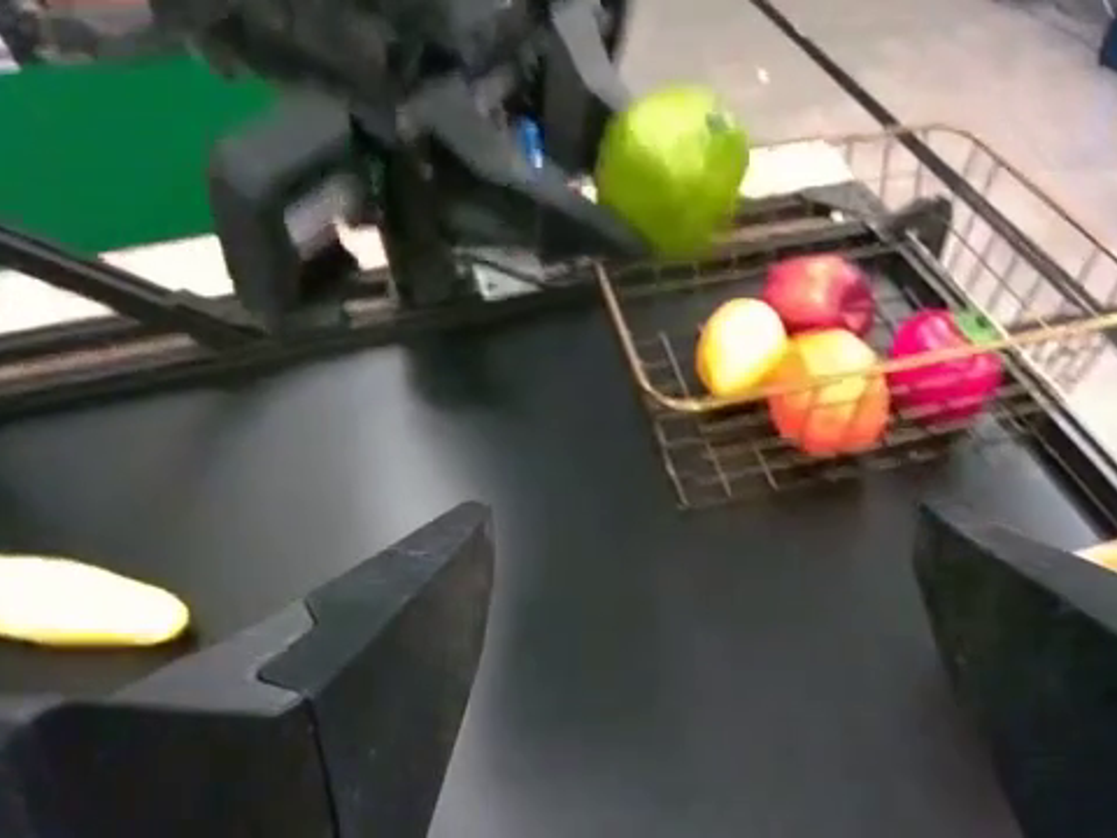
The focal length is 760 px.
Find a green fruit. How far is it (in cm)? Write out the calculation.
Pixel: (673, 143)
Edge pixels: (619, 115), (733, 215)
Apparent span = sqrt((733 - 619)**2 + (215 - 115)**2) = 152 px
Physical span ~ 4.4 cm
Distance from the camera = focal length * physical span / apparent span = 760 * 4.4 / 152 = 22.0 cm
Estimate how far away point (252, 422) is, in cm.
50.5
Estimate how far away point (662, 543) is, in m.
0.436
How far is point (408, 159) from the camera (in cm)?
23.2
